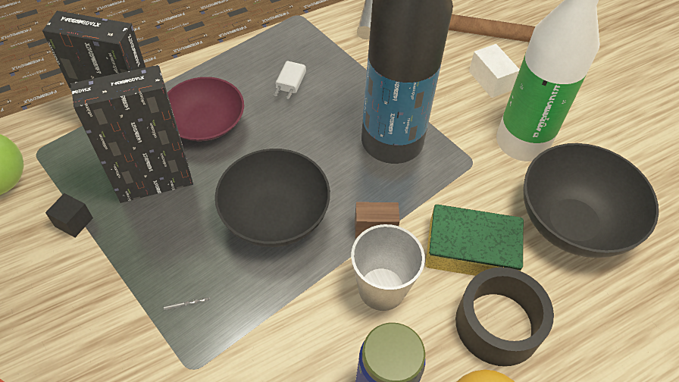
Give me the range from the camera to the box at pixel (133, 132).
Answer: Approx. 70.3 centimetres
Find the real distance, not the image one, between the jar at pixel (391, 355) and the bowl at pixel (272, 197).
Answer: Approx. 30.2 centimetres
Camera distance of the jar at pixel (391, 355)?
Answer: Approx. 57.3 centimetres
At what distance from the camera does pixel (458, 157) appear?
Answer: Approx. 85.2 centimetres
Estimate the distance between the camera and pixel (464, 33).
Answer: Approx. 99.5 centimetres
